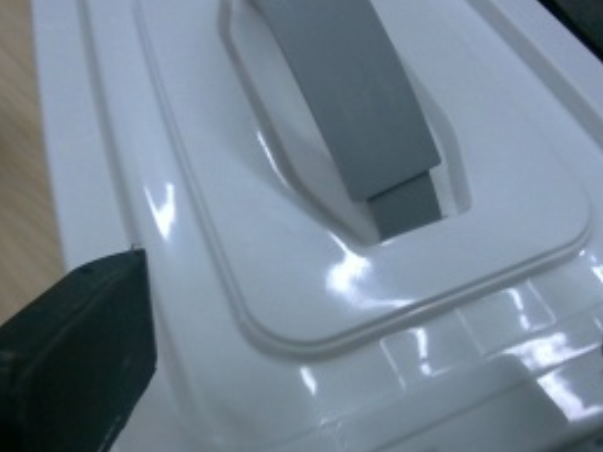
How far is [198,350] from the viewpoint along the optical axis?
132mm

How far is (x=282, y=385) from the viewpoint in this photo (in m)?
0.133

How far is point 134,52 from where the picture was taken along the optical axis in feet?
0.661

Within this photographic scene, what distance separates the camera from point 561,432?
119 mm

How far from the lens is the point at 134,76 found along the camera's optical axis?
19.5cm

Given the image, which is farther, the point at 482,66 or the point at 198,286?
the point at 482,66

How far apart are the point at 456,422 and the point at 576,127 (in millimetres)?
119

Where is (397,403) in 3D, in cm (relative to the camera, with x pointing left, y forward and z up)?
(-2.4, 12.7, -4.5)

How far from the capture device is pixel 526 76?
0.193 m

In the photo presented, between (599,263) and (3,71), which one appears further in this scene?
(3,71)

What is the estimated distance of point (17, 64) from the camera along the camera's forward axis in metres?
0.380

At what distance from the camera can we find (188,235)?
158 millimetres

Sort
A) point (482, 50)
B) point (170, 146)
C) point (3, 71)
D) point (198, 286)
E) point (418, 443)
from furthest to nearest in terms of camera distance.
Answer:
1. point (3, 71)
2. point (482, 50)
3. point (170, 146)
4. point (198, 286)
5. point (418, 443)

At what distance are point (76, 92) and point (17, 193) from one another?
15.8 cm

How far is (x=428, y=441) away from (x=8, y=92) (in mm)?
365

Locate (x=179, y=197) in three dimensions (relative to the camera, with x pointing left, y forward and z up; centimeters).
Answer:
(3.8, 16.5, 0.9)

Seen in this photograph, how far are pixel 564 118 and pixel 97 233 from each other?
16.4 centimetres
